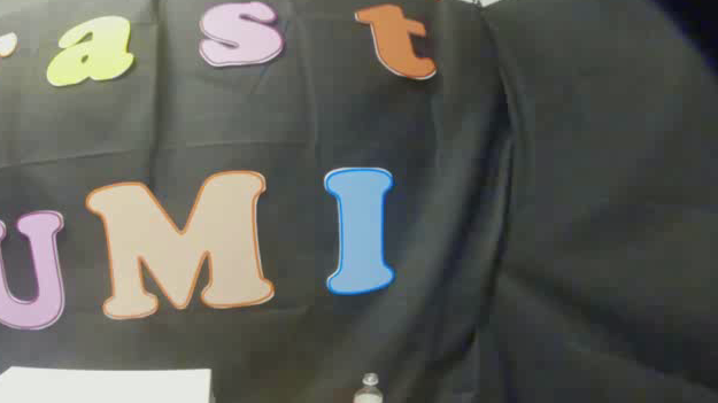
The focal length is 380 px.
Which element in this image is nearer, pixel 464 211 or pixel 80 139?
pixel 80 139

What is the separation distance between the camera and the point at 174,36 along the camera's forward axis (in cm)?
72.0

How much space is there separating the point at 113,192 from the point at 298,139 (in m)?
0.407

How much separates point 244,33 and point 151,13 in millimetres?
238

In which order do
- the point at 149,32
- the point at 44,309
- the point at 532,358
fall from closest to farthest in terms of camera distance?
the point at 44,309 → the point at 149,32 → the point at 532,358

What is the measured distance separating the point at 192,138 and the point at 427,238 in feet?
1.914

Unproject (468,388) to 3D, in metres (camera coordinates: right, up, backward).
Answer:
(0.367, -0.566, -0.927)

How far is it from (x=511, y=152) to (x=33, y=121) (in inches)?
46.06

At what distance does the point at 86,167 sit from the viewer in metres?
0.617

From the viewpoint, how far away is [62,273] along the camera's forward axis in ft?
1.878

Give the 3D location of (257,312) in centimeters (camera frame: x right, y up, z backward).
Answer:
(-20.8, -26.6, -72.8)

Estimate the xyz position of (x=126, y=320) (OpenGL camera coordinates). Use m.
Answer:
(-0.472, -0.273, -0.618)

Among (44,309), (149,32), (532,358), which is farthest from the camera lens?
(532,358)

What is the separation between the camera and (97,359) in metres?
0.581

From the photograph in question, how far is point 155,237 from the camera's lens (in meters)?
0.653

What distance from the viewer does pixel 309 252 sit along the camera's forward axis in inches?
30.61

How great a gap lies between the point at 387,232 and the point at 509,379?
56.1 cm

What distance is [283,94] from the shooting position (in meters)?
0.790

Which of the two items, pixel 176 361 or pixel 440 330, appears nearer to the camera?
pixel 176 361

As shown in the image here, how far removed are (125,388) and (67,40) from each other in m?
0.902

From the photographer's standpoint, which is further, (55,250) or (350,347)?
(350,347)

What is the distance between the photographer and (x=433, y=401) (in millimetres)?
910

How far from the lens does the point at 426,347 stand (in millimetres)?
884
